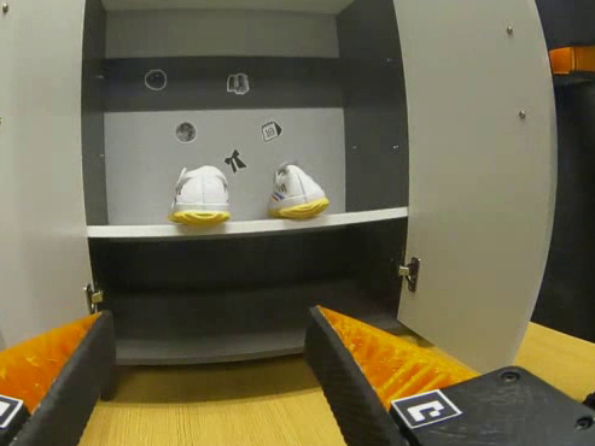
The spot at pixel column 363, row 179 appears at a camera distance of 28 inches.
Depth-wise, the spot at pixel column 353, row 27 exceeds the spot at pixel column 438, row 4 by 10 inches.
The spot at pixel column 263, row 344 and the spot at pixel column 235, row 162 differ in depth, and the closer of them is the spot at pixel column 263, row 344.
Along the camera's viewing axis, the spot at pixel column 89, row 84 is 20 inches out.
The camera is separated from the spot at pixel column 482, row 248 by 16 inches.
